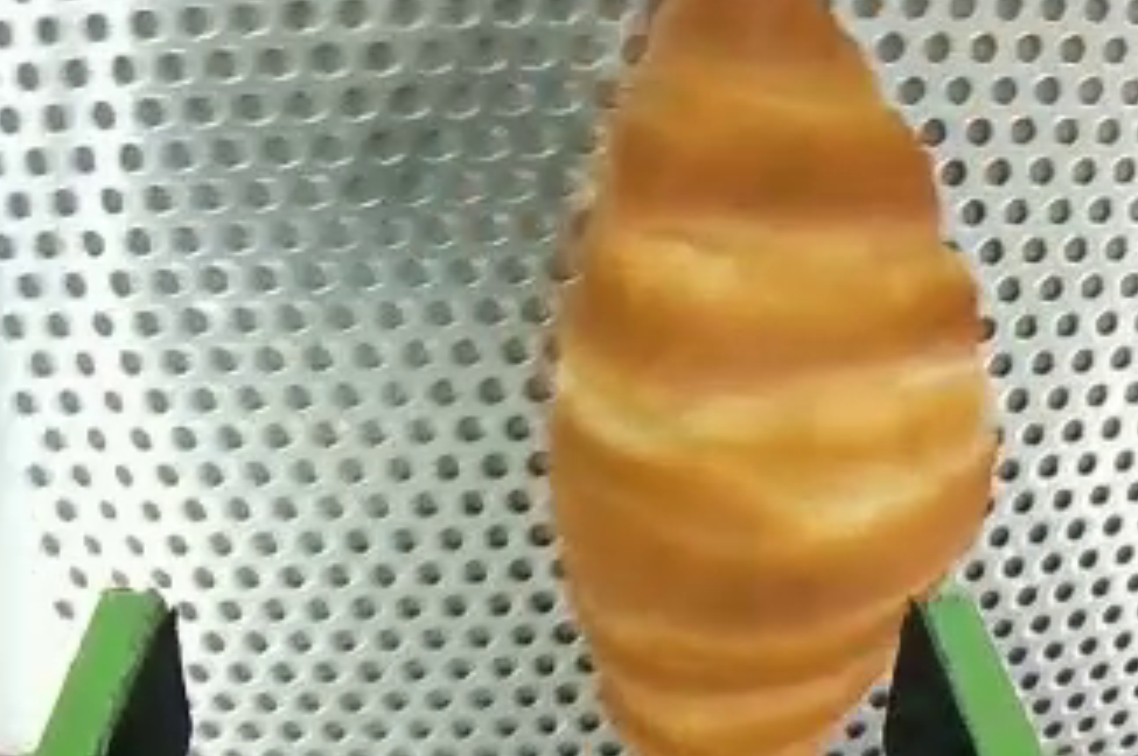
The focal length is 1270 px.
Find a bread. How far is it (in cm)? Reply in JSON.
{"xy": [772, 432], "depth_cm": 16.4}
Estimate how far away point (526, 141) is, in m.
0.198
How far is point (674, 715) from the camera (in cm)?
19.0
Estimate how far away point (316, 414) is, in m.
0.208
